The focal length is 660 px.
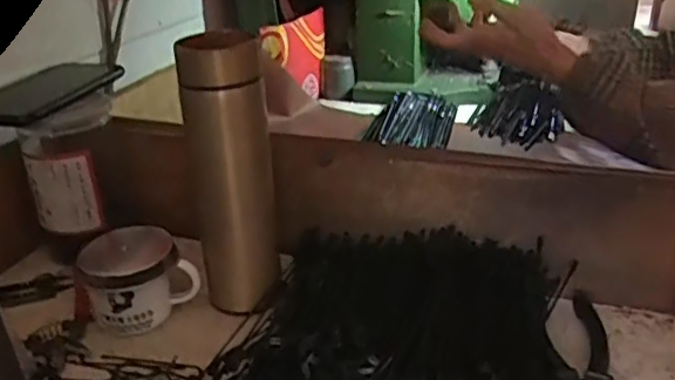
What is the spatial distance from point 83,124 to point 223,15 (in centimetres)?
37.8

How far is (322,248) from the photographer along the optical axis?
0.600 meters

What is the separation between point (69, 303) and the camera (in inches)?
22.30

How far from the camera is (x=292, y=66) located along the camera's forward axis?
3.170 ft

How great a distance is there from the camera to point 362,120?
98.4 centimetres

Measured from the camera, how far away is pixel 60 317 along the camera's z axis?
21.65 inches

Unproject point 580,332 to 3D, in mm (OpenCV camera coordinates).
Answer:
(185, 108, 507)

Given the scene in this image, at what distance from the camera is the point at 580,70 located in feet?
2.139

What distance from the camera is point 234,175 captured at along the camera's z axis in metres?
0.509

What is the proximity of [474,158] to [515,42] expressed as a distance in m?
0.261

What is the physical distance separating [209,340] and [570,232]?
301 mm

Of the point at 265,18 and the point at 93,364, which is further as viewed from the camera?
the point at 265,18

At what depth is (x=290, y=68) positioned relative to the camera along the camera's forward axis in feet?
3.165

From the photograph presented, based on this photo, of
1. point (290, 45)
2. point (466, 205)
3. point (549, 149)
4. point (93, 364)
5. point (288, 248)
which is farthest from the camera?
point (290, 45)

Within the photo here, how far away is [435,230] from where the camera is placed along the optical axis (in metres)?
0.573

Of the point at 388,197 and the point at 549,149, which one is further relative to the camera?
the point at 549,149

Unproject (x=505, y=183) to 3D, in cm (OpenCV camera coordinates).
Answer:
(13.7, -0.5, 54.1)

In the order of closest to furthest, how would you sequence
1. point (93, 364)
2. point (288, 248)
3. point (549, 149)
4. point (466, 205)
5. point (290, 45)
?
point (93, 364), point (466, 205), point (288, 248), point (549, 149), point (290, 45)

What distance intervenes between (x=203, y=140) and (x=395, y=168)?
0.161 metres

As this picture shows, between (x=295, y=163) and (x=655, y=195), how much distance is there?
28.7 centimetres

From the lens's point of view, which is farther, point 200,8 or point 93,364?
point 200,8

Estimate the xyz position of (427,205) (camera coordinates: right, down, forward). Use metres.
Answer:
(0.077, 0.014, 0.568)

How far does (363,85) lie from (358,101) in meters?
0.030
